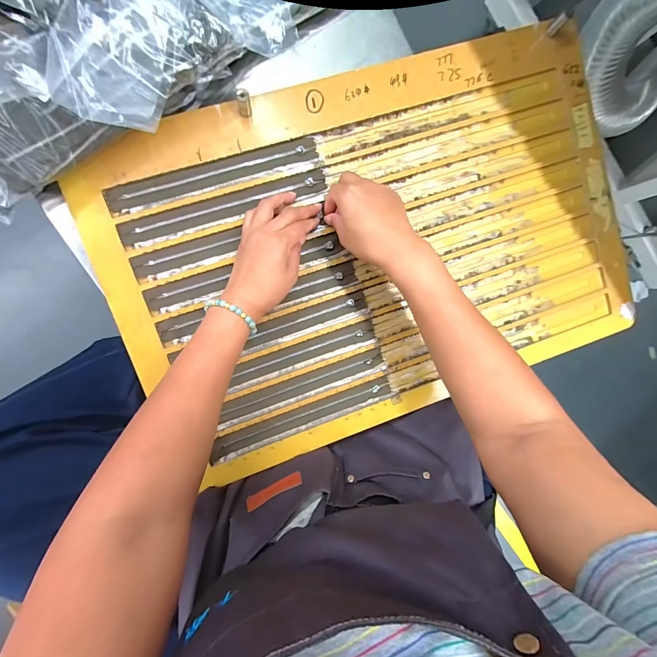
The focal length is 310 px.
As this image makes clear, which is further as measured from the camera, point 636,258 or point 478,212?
point 636,258

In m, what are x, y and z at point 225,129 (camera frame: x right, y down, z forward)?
(-0.126, -0.244, 0.377)

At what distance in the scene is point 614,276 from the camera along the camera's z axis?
18.19 inches

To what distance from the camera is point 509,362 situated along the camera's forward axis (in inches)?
11.63

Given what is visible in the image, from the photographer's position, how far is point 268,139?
38.5 centimetres

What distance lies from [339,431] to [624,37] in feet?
3.275

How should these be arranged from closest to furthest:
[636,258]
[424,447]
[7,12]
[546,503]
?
[546,503] → [7,12] → [424,447] → [636,258]

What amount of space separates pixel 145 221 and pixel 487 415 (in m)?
0.438

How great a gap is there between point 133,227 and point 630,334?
165.6 cm

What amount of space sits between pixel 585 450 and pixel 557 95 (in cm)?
48.6

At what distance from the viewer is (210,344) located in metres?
0.300

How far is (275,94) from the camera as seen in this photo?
0.385 meters

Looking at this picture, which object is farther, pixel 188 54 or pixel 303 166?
pixel 303 166

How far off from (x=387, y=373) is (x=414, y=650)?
0.283 metres

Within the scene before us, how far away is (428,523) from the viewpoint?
0.245 m

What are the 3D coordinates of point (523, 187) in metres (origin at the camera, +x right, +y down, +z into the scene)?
(0.278, -0.201, 0.438)

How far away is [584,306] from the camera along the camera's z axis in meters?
0.465

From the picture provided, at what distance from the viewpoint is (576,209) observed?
0.450 meters

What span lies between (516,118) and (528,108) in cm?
2.3

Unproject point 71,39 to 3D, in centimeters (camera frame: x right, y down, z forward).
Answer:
(-22.2, -25.1, 26.7)

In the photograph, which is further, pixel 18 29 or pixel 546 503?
pixel 18 29

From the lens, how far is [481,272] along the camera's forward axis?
43.8cm

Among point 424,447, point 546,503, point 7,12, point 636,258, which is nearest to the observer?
point 546,503
